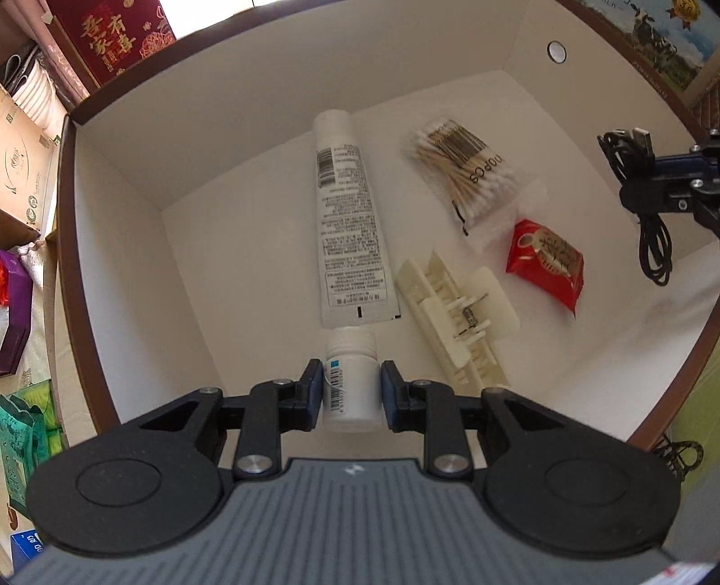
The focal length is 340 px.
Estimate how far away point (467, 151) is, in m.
0.194
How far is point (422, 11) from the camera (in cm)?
16.2
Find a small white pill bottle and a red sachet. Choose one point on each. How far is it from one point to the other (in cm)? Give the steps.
Small white pill bottle: at (350, 379), depth ~ 13.9 cm
Red sachet: at (547, 261), depth ~ 17.7 cm
Offset across the image ~ 13.0 cm
Depth offset = 17.7 - 13.9 = 3.8 cm
Distance = sqrt(offset across the image**2 + depth offset**2) = sqrt(13.0**2 + 3.8**2) = 13.5 cm
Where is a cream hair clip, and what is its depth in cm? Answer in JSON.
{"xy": [455, 315], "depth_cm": 15.3}
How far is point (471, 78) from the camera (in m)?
0.251
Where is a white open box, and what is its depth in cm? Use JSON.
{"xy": [279, 90], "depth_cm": 18.0}
